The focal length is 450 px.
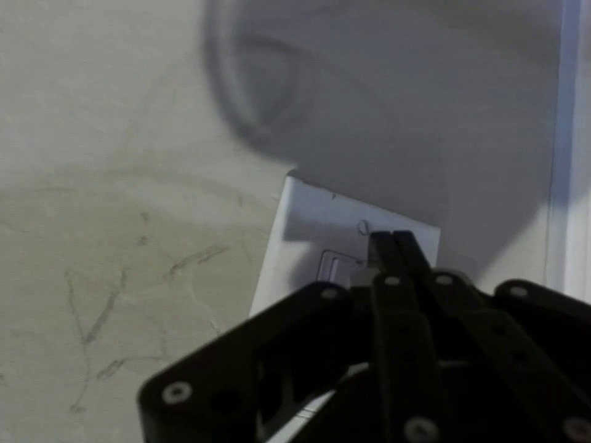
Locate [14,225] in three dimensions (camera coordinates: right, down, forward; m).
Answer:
(-0.102, 0.001, 0.168)

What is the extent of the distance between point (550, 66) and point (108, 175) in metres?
0.260

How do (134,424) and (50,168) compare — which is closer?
(134,424)

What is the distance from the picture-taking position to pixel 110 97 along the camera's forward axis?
187 millimetres

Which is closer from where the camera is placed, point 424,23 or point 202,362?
point 202,362

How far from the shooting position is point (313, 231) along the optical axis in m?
0.199

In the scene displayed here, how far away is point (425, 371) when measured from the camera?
83 mm

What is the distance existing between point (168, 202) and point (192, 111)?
4.2 cm

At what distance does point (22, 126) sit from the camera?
176 mm

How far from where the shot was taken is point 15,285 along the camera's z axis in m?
0.164

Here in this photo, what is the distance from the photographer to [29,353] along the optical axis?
16.1 centimetres

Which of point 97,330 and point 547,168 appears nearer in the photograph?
point 97,330

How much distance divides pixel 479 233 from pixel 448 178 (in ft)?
0.106

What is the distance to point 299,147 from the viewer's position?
0.207 meters

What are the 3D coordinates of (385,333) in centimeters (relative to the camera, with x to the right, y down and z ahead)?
(1.9, 2.4, 9.6)

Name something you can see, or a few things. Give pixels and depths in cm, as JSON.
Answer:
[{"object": "plate", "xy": [310, 206], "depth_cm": 20.1}]

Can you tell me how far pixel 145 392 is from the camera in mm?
85

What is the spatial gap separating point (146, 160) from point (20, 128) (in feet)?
0.151
